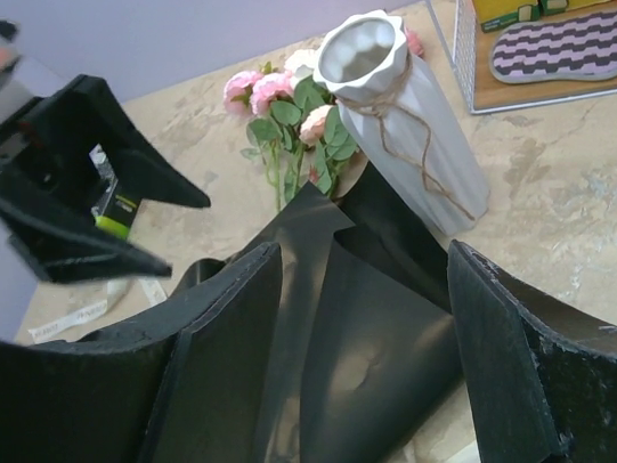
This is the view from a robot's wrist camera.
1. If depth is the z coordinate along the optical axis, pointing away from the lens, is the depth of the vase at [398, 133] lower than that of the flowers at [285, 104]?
yes
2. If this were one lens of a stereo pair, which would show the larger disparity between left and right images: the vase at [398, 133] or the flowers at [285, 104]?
the vase
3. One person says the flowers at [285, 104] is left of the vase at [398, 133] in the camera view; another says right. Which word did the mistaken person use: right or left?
right
